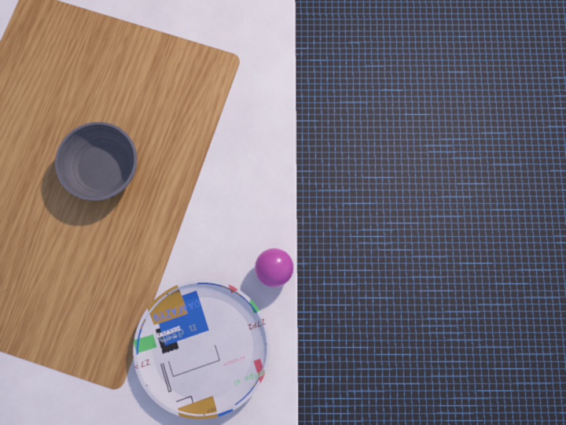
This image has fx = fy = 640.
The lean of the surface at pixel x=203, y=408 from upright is 59°.
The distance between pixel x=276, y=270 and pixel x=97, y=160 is 231 mm.
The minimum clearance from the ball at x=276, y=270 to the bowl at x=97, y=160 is 154 mm.
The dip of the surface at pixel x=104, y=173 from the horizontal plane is 0°.
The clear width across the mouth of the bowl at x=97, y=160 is 79 mm.
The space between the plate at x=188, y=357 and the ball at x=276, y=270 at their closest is 20 mm.
